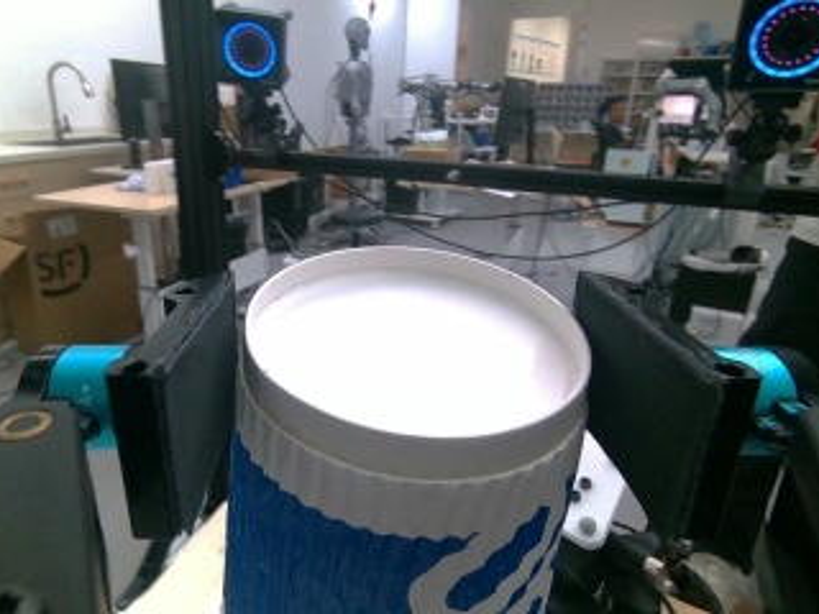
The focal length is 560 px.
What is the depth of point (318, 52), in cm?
452.6
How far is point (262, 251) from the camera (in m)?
2.737
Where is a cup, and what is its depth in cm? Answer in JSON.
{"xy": [408, 385], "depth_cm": 8.6}
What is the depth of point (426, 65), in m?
5.147
